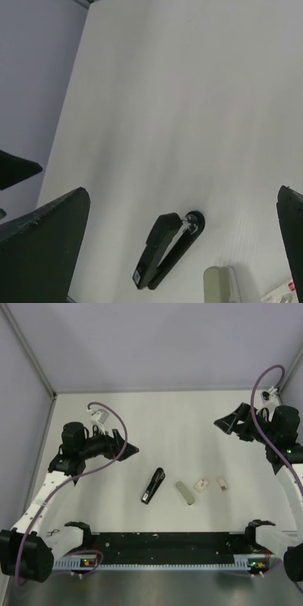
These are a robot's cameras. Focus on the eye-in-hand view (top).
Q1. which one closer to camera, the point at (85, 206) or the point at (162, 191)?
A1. The point at (85, 206).

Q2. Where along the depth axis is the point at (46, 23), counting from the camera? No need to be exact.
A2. 90 centimeters.

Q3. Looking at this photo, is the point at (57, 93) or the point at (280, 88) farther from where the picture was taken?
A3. The point at (57, 93).

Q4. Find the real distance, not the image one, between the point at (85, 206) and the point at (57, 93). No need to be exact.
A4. 85 centimeters.

